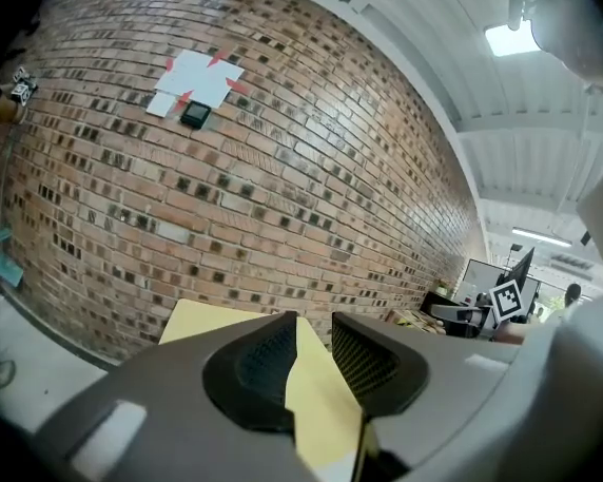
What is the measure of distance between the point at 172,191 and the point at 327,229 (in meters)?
0.650

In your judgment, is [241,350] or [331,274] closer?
[241,350]

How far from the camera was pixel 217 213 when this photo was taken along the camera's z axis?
55.0 cm

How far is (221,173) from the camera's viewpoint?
1.707 feet

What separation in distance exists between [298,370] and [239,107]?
97.9cm

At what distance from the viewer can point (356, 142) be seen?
0.678 m

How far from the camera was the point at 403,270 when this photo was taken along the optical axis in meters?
1.063

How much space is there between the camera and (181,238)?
52.1 centimetres

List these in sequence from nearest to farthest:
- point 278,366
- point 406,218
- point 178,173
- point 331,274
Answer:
point 278,366
point 178,173
point 331,274
point 406,218

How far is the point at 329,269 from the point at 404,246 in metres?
0.628

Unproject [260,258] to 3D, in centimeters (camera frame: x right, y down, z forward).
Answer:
(-16.9, 7.5, 65.2)

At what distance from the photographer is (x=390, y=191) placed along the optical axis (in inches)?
32.65

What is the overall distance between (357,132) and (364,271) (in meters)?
0.766

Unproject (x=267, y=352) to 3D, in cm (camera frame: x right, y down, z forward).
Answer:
(-1.8, 5.6, 7.0)

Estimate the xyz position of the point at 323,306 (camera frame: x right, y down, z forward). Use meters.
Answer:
(0.117, 0.364, 0.841)

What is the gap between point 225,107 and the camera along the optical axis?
45.4cm

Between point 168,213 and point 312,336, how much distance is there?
2.577ft

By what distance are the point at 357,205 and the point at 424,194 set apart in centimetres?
67.8

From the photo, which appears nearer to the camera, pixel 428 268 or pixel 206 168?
pixel 206 168

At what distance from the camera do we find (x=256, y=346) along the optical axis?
0.063 meters

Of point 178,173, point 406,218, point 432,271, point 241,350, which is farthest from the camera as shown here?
point 432,271

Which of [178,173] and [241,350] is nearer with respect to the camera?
[241,350]

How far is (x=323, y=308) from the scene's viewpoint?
84.7 centimetres
